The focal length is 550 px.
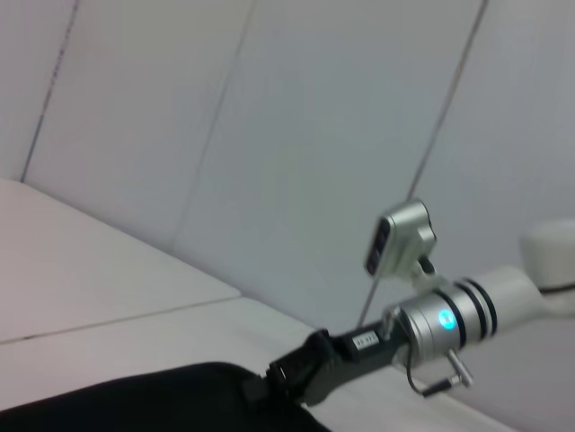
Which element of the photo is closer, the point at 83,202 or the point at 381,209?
the point at 381,209

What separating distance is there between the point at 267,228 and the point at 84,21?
550 mm

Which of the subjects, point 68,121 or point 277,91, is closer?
point 277,91

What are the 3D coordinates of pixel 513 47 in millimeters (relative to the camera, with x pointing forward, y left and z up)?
(816, -342, 254)

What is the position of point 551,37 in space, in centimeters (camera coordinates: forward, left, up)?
(80.0, -39.0, 26.3)

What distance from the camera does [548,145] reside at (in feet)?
2.632

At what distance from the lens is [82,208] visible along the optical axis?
108.0 centimetres

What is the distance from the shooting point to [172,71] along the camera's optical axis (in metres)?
1.008

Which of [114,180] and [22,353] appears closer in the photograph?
[22,353]

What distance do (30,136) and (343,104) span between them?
635mm

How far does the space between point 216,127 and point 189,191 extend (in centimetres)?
12.7

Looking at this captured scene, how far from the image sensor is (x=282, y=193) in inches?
36.97

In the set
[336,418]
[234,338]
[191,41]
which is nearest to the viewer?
[336,418]

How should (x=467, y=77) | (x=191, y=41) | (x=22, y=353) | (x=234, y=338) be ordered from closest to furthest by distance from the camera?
(x=22, y=353), (x=234, y=338), (x=467, y=77), (x=191, y=41)

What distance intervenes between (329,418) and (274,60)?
60.3cm

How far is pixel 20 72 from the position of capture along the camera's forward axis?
103.5 cm

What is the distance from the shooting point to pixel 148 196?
1029mm

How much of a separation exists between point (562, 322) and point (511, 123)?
29.8 centimetres

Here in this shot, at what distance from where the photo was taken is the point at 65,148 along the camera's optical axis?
3.580 feet

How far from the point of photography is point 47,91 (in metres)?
1.097

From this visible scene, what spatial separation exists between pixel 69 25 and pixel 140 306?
0.659 metres

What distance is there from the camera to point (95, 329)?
1.934 feet

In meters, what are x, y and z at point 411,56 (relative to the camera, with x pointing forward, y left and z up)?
(0.865, -0.203, 0.256)
